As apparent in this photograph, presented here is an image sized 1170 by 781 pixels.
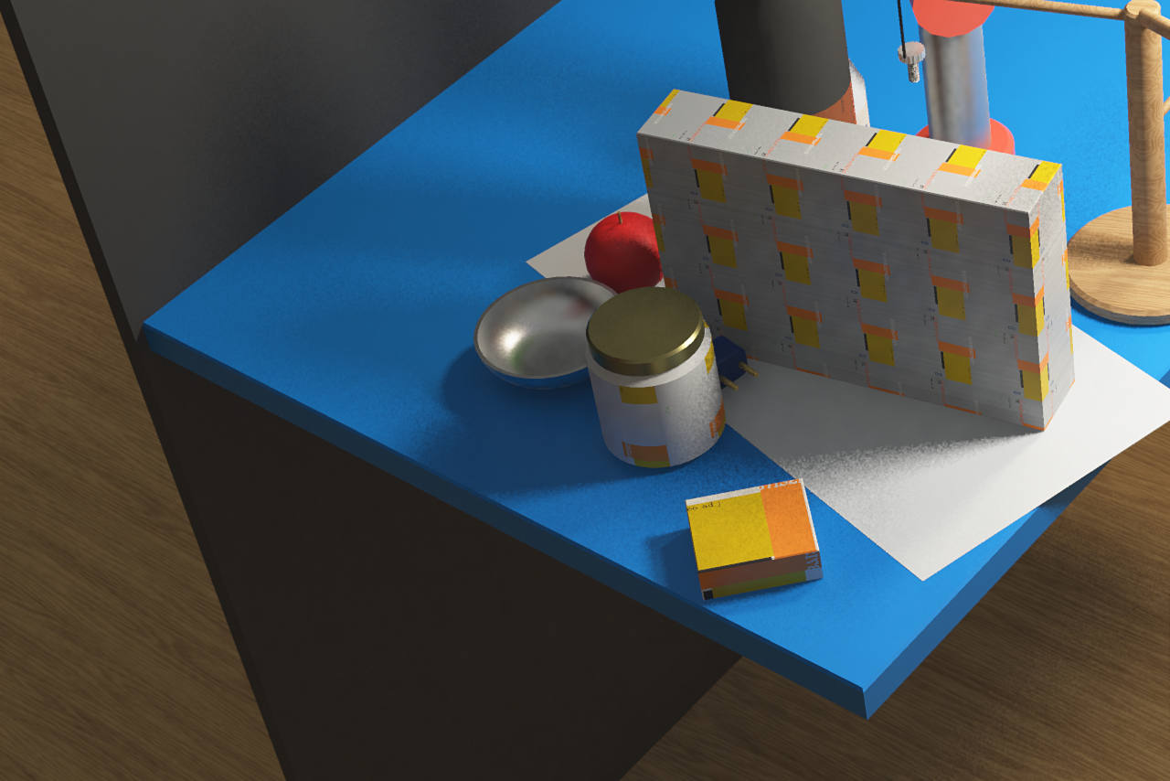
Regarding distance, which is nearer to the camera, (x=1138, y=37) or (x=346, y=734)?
(x=1138, y=37)

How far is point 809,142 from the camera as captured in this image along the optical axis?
177.9 cm

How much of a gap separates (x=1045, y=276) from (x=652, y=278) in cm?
34.0

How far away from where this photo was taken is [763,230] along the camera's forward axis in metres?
1.82

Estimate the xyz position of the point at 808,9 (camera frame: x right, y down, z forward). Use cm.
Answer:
(15.4, -26.2, 181.2)

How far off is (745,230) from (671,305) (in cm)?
7.5

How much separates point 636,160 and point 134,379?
1528 millimetres

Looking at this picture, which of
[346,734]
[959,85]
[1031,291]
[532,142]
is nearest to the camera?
[1031,291]

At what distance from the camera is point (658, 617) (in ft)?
9.14

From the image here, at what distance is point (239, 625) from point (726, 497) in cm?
65.8

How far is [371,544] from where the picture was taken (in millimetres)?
2381

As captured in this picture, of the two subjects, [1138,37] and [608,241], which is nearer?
[1138,37]

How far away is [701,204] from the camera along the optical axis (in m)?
1.83

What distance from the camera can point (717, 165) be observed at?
1.80m

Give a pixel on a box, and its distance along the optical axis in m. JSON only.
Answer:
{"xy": [753, 539], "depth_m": 1.739}

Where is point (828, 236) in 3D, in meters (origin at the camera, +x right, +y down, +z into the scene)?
(0.165, -0.105, 1.790)

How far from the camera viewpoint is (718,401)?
1.84 meters

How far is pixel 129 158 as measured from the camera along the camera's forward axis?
2000 mm

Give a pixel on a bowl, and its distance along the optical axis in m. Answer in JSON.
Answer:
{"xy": [540, 331], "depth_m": 1.972}
